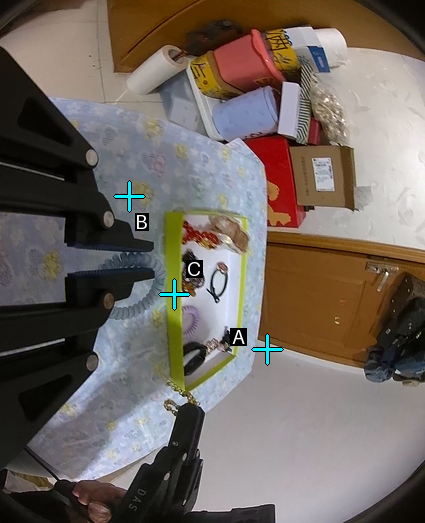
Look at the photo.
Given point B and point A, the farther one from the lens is point A.
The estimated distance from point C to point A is 153.8 cm.
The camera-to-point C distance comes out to 25.1 cm.
